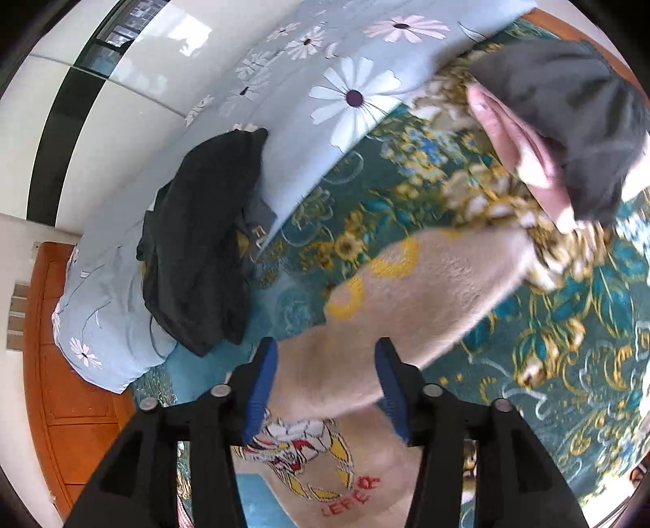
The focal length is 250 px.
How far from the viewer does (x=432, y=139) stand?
0.697 ft

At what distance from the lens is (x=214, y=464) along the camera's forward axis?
1.73 inches

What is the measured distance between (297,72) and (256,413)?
40.9 centimetres

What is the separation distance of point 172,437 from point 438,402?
0.090 meters

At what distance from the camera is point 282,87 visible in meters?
0.294

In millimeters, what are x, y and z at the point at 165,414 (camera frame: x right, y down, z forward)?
(-55, 48, 64)

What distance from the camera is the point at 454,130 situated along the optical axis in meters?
0.201

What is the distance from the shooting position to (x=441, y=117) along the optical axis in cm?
20.6

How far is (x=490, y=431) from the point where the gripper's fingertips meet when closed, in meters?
0.092

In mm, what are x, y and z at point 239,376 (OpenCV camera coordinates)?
(-32, 38, 85)

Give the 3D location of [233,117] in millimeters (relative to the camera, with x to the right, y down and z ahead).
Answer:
(-149, -264, 333)

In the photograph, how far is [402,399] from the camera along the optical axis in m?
0.073

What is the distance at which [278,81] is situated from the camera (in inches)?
11.63

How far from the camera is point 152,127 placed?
48.3 centimetres

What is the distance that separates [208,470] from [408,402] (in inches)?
2.46

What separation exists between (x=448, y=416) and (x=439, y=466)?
0.064 feet

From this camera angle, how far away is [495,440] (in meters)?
0.048

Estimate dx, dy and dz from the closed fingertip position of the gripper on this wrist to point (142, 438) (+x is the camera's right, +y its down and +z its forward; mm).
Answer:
(-55, 12, -82)

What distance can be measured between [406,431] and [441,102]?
30.0cm

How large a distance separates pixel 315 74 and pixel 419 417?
1.278ft

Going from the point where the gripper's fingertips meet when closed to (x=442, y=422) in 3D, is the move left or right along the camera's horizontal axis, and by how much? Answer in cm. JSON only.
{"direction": "right", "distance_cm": 3.3}
